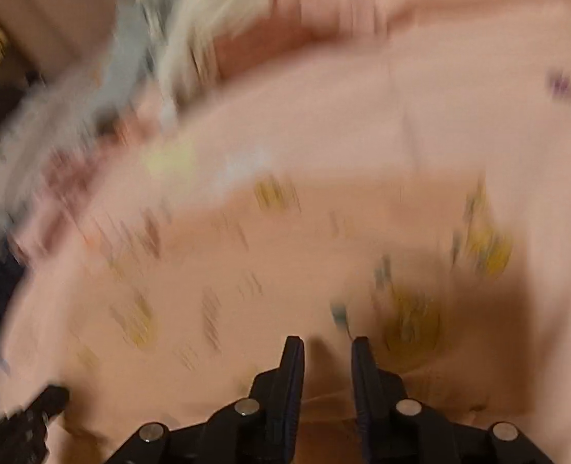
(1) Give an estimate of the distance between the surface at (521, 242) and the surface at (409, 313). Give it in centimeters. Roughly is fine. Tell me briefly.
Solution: It comes to 6cm.
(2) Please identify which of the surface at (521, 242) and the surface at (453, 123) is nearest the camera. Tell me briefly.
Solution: The surface at (521, 242) is nearer the lens.
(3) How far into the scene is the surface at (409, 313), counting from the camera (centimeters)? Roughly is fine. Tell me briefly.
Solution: The surface at (409, 313) sits about 13cm away.
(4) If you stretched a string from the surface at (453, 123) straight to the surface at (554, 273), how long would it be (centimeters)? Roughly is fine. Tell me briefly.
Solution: Estimated: 11cm.
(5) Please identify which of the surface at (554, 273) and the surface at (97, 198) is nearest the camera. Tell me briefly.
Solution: I'd say the surface at (554, 273).
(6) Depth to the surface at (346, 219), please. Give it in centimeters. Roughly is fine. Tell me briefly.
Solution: Looks like 17cm.
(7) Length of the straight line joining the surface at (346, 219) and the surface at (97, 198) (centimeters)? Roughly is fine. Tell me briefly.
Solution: About 34cm.
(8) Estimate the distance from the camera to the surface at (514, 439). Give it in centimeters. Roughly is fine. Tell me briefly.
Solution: It's roughly 5cm from the lens.
